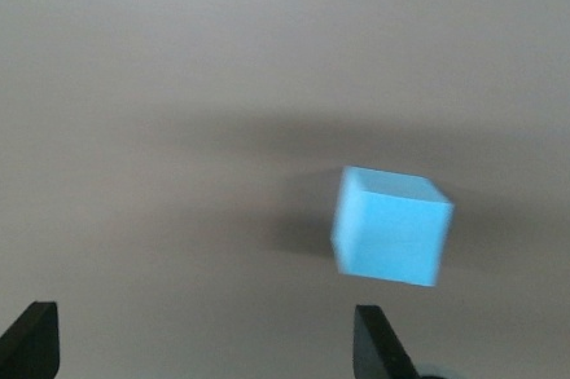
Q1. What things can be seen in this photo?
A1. A block on a plain grey surface and two dark gripper fingers at the bottom edge.

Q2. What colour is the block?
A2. The block is light blue.

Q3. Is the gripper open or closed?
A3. The gripper is open, with a wide gap between its fingers.

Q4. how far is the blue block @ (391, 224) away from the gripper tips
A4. It measures 17.8 centimetres.

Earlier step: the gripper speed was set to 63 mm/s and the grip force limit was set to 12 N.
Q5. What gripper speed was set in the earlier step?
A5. 63 mm/s

